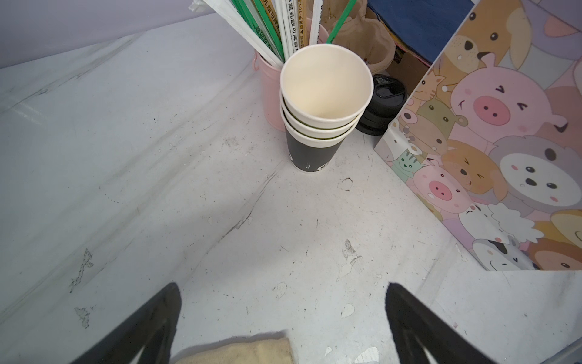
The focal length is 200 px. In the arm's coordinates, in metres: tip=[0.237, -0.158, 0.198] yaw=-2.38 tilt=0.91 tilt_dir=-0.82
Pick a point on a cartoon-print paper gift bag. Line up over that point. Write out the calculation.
Cartoon-print paper gift bag: pixel (491, 132)
Where the gripper would land: (285, 286)
Offset right in the picture ≈ 0.184 m
Offset up in the picture ≈ 0.118 m
Picture right, in the arm's axes = (cos(yaw), sin(yaw)) = (cos(-2.38), sin(-2.38)) = (-0.724, -0.690)
Picture up, in the arm's axes = (-sin(yaw), cos(yaw)) = (0.690, -0.724)
Move = offset right · picture right + offset up · picture up = 0.184 · (-0.724, -0.690) + 0.118 · (0.690, -0.724) = (-0.052, -0.212) m
Target = tip + move = (0.237, -0.158) + (-0.052, -0.212) = (0.185, -0.370) m
Length of the move = √((-0.052)² + (-0.212)²) = 0.218 m
Lined up already (within 0.02 m)? 0.218 ≥ 0.02, so no
